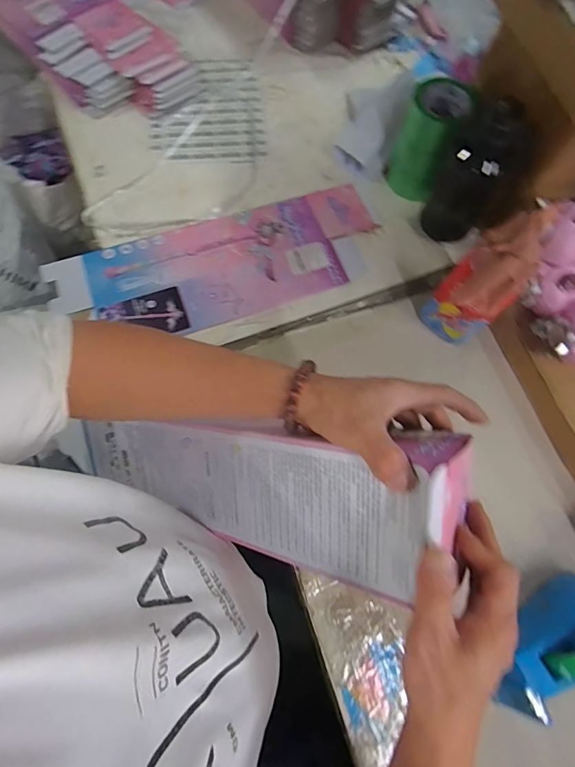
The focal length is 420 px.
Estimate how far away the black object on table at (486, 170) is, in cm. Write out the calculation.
Opposite edges: (516, 100), (444, 243)
Actual size ≈ 25.7 cm
Size in the image = sqrt((516 - 444)^2 + (243 - 100)^2) = 160 px
Depth = focal length * actual size / size in the image = 420 * 25.7 / 160 = 67.5 cm
